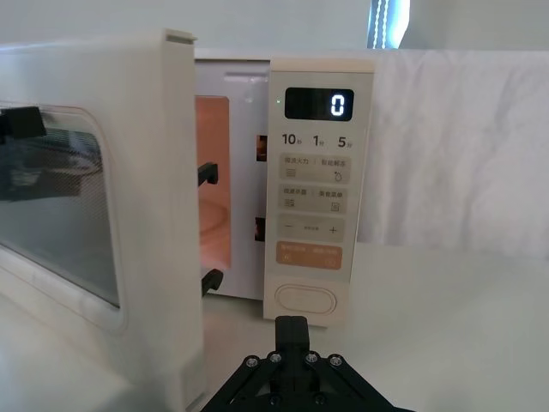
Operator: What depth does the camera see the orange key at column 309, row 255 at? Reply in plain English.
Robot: 11.9 inches.
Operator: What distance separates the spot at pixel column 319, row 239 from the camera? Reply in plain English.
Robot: Maybe 11.7 inches.
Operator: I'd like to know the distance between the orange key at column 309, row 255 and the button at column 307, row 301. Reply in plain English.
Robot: I get 1.9 inches.
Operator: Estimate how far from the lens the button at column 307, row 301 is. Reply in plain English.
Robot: Depth: 12.6 inches.
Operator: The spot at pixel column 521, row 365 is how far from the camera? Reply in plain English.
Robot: Roughly 12.0 inches from the viewpoint.
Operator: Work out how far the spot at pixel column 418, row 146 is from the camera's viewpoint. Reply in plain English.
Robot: It's about 22.5 inches away.
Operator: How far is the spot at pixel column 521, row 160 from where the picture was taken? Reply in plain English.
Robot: It's roughly 21.6 inches from the lens.
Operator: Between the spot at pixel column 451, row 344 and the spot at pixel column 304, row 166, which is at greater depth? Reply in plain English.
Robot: The spot at pixel column 451, row 344 lies farther out.
